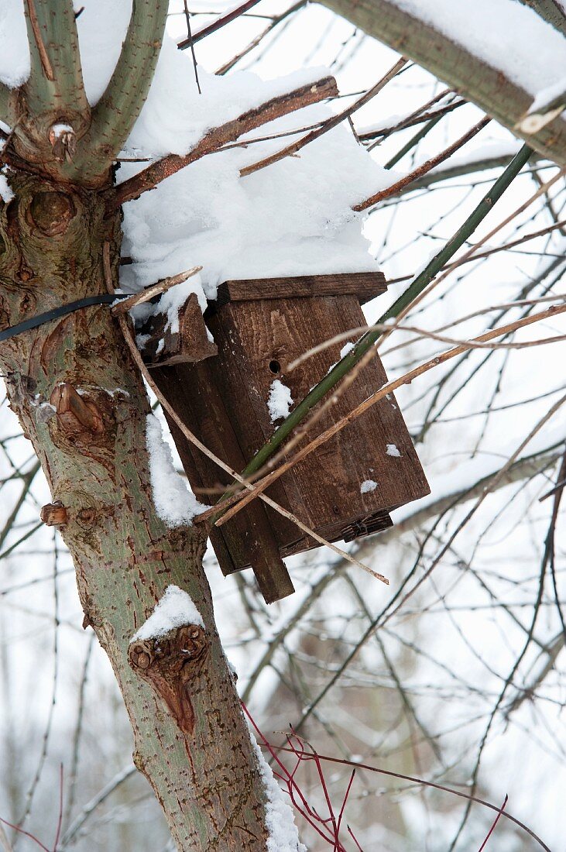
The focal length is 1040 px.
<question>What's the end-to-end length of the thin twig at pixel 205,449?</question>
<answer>~0.409 m.</answer>
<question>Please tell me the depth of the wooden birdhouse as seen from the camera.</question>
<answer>~1.109 m.</answer>
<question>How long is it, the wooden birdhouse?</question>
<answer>~0.337 m.</answer>
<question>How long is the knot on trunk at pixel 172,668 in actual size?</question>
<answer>~0.090 m.</answer>
